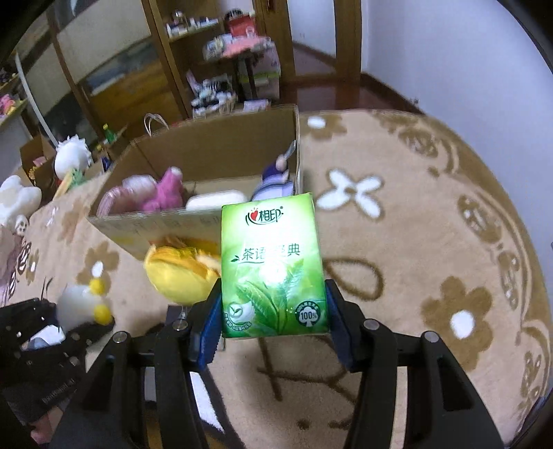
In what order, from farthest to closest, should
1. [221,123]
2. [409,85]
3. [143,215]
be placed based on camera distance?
[409,85], [221,123], [143,215]

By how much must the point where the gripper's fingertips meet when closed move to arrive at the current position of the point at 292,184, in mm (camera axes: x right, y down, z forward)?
(14, -78, 65)

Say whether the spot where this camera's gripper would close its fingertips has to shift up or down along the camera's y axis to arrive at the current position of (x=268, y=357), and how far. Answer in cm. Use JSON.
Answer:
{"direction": "down", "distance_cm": 9.0}

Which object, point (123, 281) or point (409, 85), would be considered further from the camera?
point (409, 85)

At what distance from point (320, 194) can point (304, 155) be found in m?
0.085

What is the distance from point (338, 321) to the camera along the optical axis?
80 millimetres

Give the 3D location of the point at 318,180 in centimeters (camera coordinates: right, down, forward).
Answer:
(5.9, -6.8, 28.9)

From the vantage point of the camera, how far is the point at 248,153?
0.270 meters

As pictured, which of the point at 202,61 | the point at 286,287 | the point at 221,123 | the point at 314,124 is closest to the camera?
the point at 286,287

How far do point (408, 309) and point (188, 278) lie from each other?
21.9 cm

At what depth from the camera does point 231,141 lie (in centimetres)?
25.3

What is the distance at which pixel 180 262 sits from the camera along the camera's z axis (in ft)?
0.559

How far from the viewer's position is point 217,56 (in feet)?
2.772

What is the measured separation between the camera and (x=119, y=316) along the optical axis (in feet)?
0.720

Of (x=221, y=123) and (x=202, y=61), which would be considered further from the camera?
(x=202, y=61)

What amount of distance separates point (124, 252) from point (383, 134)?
0.490 m

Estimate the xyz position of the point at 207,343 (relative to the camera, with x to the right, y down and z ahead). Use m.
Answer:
(-0.026, 0.044, 0.070)

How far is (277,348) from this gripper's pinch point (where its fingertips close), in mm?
99

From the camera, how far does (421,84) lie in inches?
36.88

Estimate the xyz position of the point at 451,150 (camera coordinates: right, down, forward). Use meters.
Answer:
(0.363, -0.163, 0.305)

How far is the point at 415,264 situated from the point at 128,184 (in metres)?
0.355

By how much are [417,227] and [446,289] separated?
85 millimetres

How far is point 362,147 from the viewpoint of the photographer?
1.025 ft

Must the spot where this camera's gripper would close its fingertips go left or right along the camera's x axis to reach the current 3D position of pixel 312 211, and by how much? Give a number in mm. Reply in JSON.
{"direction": "right", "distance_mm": 18}

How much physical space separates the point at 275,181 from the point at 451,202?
0.259 m

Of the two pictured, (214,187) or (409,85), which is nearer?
(214,187)

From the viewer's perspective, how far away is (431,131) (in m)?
0.338
